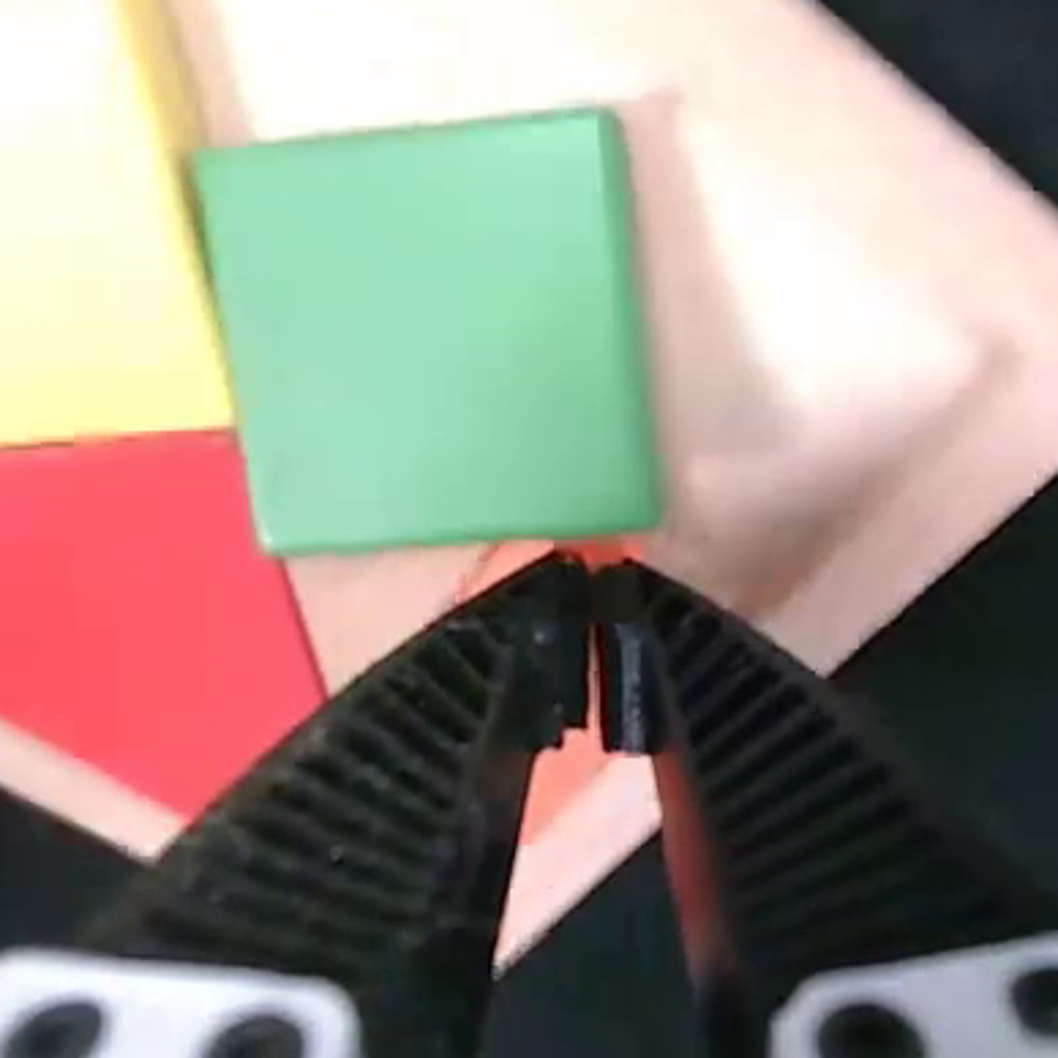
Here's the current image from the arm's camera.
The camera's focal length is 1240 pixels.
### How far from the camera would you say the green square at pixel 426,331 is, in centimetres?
About 11.6 cm

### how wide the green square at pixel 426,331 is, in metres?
About 0.040 m

